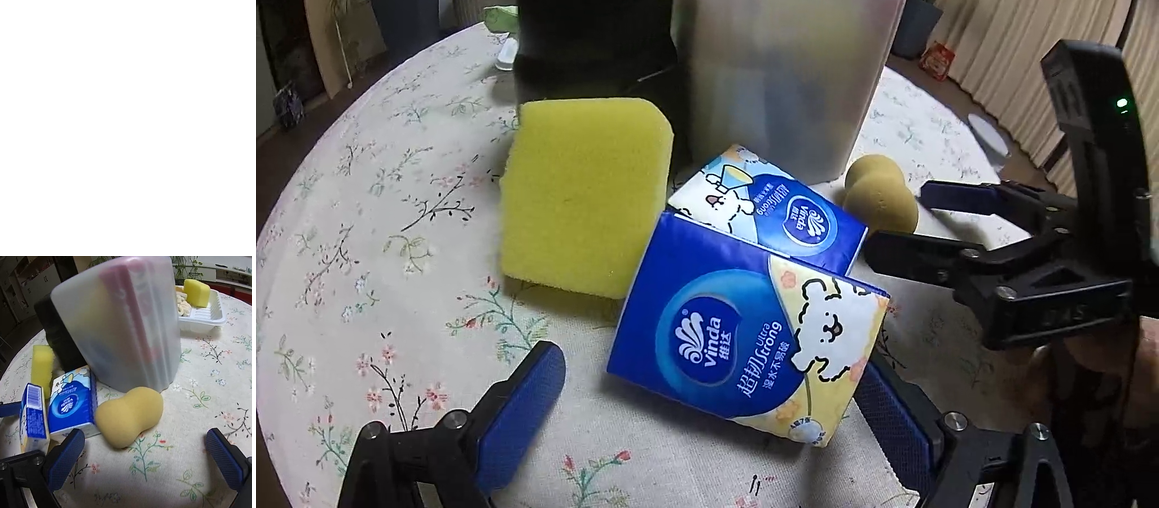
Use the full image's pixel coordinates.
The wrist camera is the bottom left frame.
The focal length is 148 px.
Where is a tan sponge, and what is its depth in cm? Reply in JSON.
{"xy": [130, 415], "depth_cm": 10.4}
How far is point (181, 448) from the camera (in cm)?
11.3
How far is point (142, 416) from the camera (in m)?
0.108
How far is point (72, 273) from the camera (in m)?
1.665
